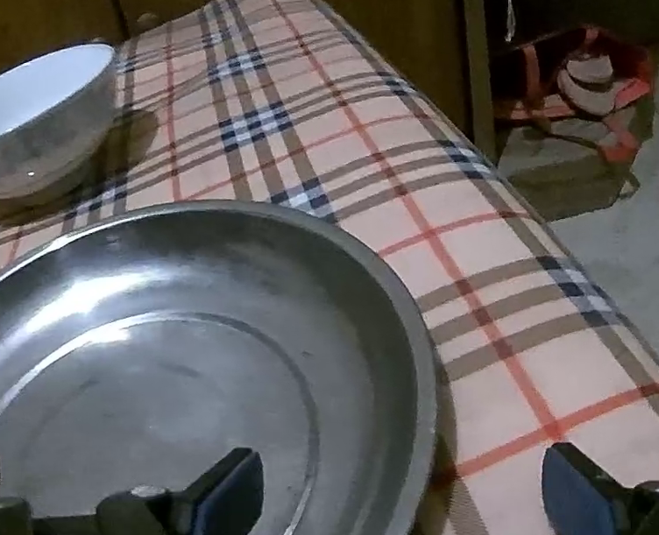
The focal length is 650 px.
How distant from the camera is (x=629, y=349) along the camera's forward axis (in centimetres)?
19.8

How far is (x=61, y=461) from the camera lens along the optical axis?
0.214 meters

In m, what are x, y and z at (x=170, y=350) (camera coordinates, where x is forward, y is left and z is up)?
(0.246, 0.062, -0.031)

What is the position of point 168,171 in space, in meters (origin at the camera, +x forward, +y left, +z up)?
(0.366, 0.093, 0.055)

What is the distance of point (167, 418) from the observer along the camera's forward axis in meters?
0.221

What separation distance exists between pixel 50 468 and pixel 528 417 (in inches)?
6.52

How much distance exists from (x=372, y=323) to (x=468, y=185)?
0.101m

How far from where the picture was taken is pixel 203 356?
0.240m

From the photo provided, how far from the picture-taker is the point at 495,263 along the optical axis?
239mm

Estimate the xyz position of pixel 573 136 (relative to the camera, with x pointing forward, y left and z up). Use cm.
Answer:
(97.8, -38.5, 21.4)

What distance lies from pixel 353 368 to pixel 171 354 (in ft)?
0.249

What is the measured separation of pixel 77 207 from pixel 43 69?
0.120 metres

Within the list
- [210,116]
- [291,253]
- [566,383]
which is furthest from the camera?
[210,116]

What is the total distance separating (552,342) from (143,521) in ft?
0.513

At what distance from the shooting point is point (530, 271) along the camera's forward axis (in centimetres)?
23.2

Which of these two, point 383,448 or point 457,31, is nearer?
point 383,448

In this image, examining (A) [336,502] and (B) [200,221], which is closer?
(A) [336,502]

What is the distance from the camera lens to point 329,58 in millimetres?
430

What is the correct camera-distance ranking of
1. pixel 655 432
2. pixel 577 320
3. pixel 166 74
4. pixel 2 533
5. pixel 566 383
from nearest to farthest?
pixel 2 533 → pixel 655 432 → pixel 566 383 → pixel 577 320 → pixel 166 74

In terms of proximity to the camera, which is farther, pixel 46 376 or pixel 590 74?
pixel 590 74

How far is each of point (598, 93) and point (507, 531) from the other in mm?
980

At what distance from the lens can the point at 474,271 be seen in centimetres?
23.7

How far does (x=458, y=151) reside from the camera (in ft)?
1.025
